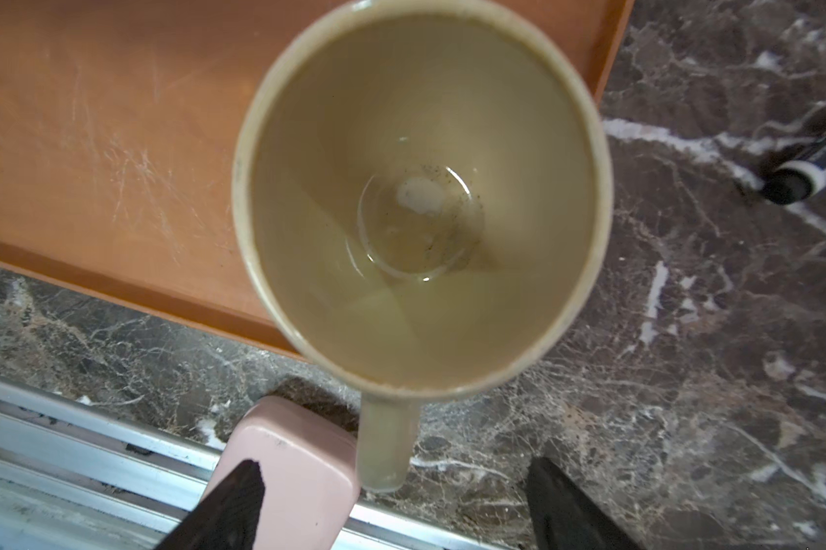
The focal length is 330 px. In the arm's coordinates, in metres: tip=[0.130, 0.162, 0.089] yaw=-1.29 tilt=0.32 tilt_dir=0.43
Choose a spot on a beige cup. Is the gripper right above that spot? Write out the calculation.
Beige cup: pixel (422, 186)
Going straight down, the gripper lands at: (393, 471)
Offset right in the picture ≈ 0.010 m
Offset up in the picture ≈ 0.087 m
Picture right, in the arm's axes = (cos(yaw), sin(yaw)) = (cos(-1.29), sin(-1.29)) = (0.277, -0.961)
Picture up, in the arm's axes = (-sin(yaw), cos(yaw)) = (0.961, 0.277)
Move = offset right · picture right + offset up · picture up = 0.010 · (0.277, -0.961) + 0.087 · (0.961, 0.277) = (0.086, 0.014) m
Goal = tip + move = (0.130, 0.162) + (0.086, 0.014) = (0.216, 0.176) m
Distance to move = √(0.086² + 0.014²) = 0.087 m
Lined up (within 0.02 m)? 0.087 ≥ 0.02, so no
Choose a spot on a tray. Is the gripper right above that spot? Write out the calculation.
Tray: pixel (86, 98)
Going straight down, the gripper lands at: (393, 471)
Offset right in the picture ≈ -0.153 m
Offset up in the picture ≈ 0.125 m
Picture right, in the arm's axes = (cos(yaw), sin(yaw)) = (cos(-1.29), sin(-1.29)) = (0.277, -0.961)
Picture up, in the arm's axes = (-sin(yaw), cos(yaw)) = (0.961, 0.277)
Move = offset right · picture right + offset up · picture up = -0.153 · (0.277, -0.961) + 0.125 · (0.961, 0.277) = (0.078, 0.182) m
Goal = tip + move = (0.130, 0.162) + (0.078, 0.182) = (0.208, 0.344) m
Distance to move = √(0.078² + 0.182²) = 0.198 m
Lined up (within 0.02 m)? 0.198 ≥ 0.02, so no
